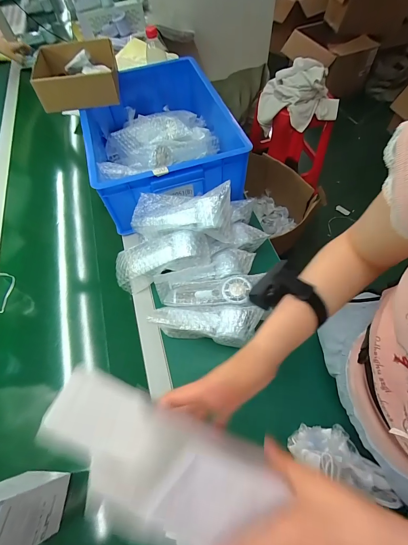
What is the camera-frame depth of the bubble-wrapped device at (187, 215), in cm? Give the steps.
Edge pixels: (135, 208), (231, 212)
True size parallel to the image plane ≈ 19.8 cm
Size in pixels = sqrt((231 - 135)^2 + (212 - 208)^2) = 96 px
Focal length ≈ 270 px
Distance = focal length * true size / size in pixels = 270 * 19.8 / 96 = 55.7 cm
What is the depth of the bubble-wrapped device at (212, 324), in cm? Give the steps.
Edge pixels: (147, 318), (259, 323)
True size parallel to the image plane ≈ 20.6 cm
Size in pixels = sqrt((259 - 147)^2 + (323 - 318)^2) = 112 px
Distance = focal length * true size / size in pixels = 270 * 20.6 / 112 = 49.7 cm
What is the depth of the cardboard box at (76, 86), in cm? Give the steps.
Edge pixels: (30, 77), (118, 78)
True size parallel to the image plane ≈ 22.5 cm
Size in pixels = sqrt((118 - 30)^2 + (78 - 77)^2) = 88 px
Distance = focal length * true size / size in pixels = 270 * 22.5 / 88 = 69.0 cm
